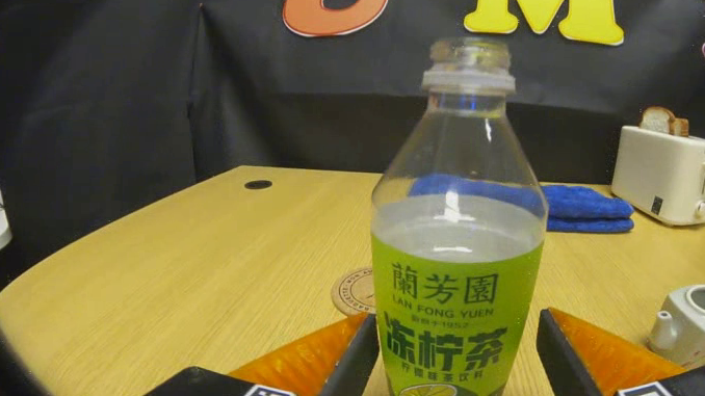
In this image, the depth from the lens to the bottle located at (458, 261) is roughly 0.09 m.
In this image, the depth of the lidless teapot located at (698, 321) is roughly 0.09 m.
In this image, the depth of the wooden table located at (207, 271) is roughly 0.32 m.
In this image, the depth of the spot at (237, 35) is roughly 0.69 m.
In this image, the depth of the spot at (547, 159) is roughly 0.55 m.
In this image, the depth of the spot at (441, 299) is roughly 0.10 m.
